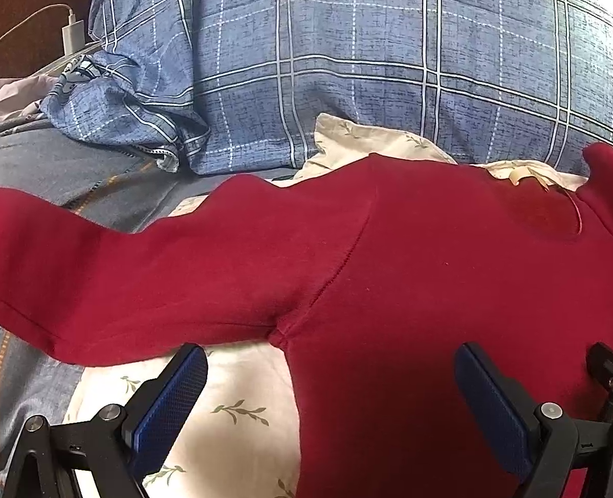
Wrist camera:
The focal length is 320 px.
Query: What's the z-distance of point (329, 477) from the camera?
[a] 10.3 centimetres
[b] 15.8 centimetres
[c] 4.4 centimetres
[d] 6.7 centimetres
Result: a
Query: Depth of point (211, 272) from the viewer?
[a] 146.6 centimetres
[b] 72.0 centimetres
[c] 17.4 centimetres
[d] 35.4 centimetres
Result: c
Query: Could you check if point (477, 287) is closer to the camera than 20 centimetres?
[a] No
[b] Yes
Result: b
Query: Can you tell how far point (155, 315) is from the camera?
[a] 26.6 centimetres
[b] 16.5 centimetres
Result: b
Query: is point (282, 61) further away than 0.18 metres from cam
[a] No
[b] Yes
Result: b
